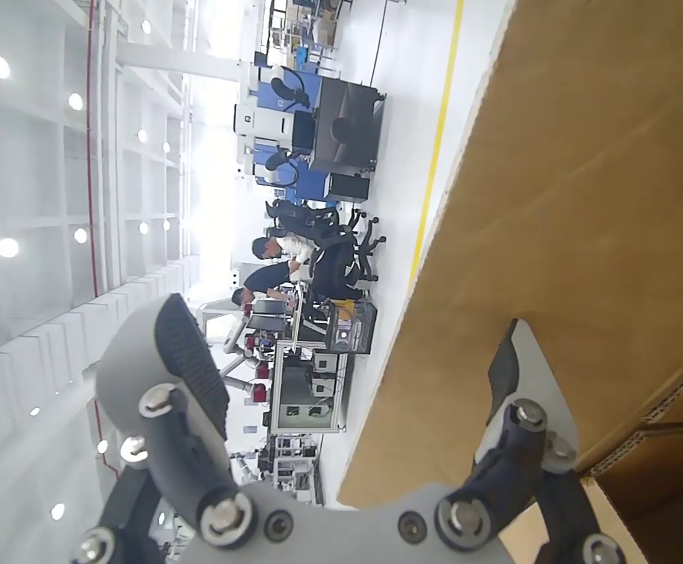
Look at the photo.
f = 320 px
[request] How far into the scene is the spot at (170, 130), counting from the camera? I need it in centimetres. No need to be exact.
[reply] It's roughly 686 centimetres from the lens.
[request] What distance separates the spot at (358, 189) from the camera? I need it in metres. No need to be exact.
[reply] Its depth is about 3.61 metres.
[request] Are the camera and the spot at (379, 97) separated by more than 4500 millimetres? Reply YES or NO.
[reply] NO
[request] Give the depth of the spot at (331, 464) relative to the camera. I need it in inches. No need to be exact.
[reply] 163 inches, roughly.
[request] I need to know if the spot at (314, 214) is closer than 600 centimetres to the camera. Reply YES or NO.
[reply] YES
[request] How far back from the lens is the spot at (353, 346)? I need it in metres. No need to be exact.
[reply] Depth: 2.99 metres.
